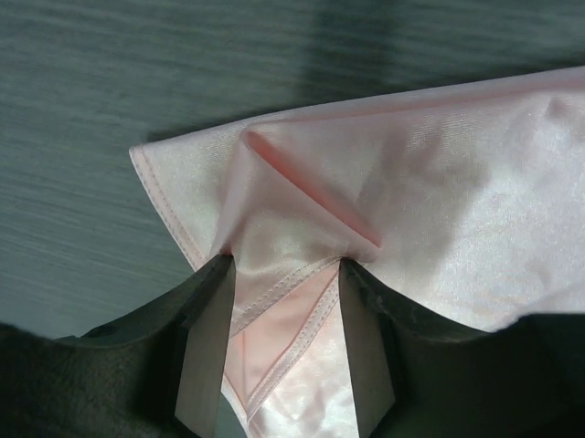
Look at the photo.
The depth of pixel (117,372) is 5.0 centimetres.
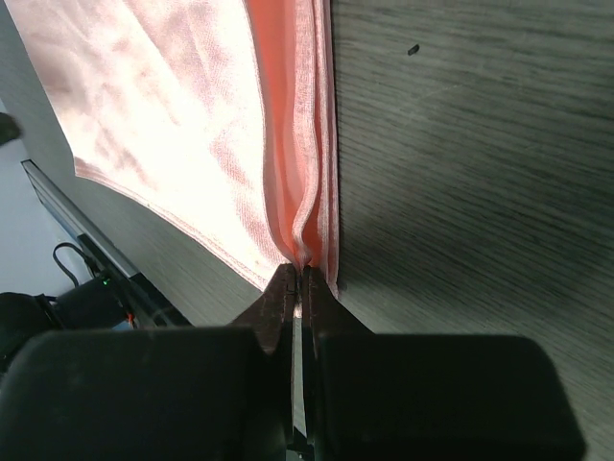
The depth of pixel (34,316) is 37.5 centimetres.
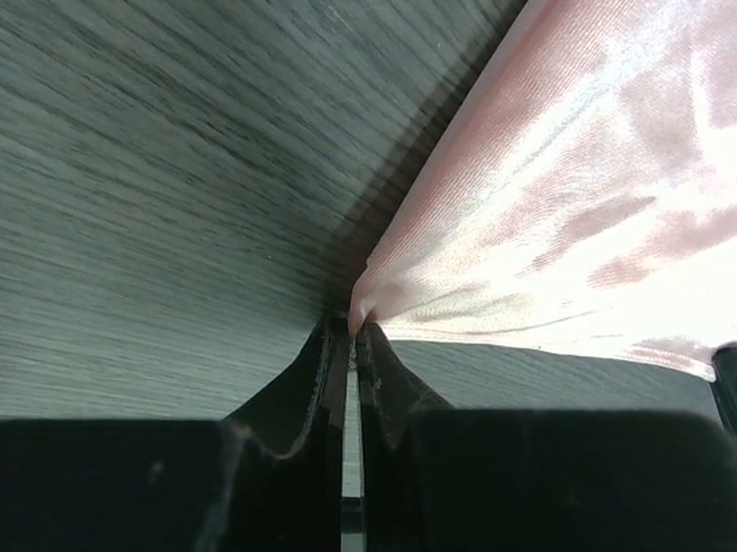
The depth of pixel (370,226) is 12.9 centimetres.
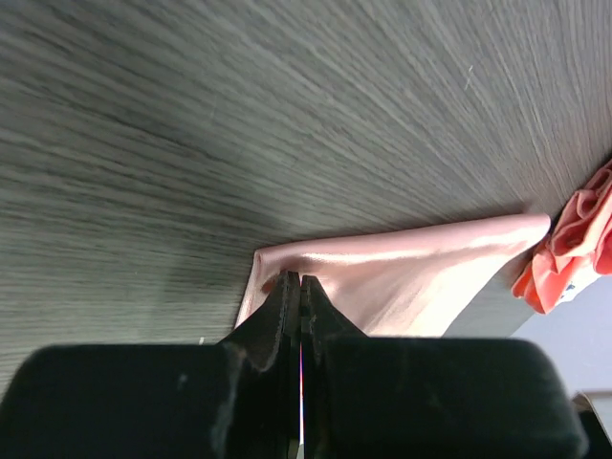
The depth of pixel (520,118) is 18.1 centimetres.
